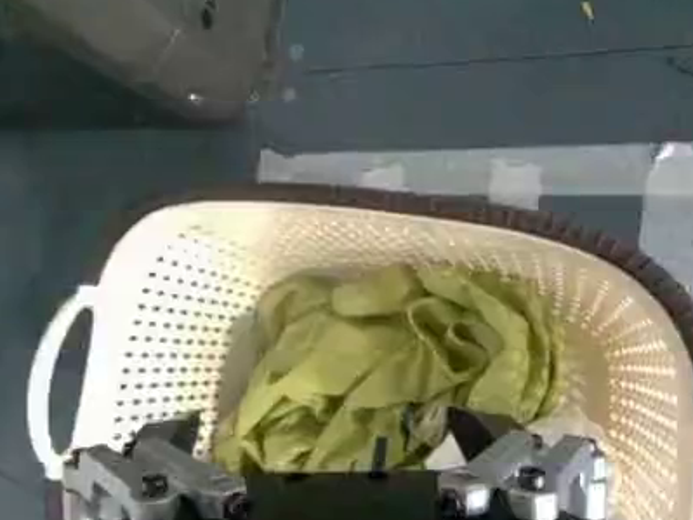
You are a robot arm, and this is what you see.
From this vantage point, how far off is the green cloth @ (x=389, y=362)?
14.3 inches
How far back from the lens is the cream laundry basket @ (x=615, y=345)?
12.5 inches
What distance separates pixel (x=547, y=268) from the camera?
11.2 inches
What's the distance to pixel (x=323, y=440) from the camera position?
14.3 inches
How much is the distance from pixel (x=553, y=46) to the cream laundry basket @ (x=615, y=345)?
8.6 inches
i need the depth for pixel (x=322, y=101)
18.9 inches
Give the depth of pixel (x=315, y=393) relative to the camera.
14.9 inches
